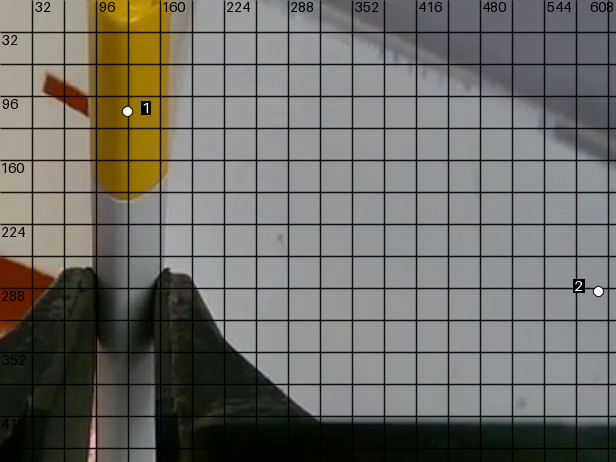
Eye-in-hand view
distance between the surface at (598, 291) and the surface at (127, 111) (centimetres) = 60.2
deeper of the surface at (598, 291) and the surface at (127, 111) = surface at (598, 291)
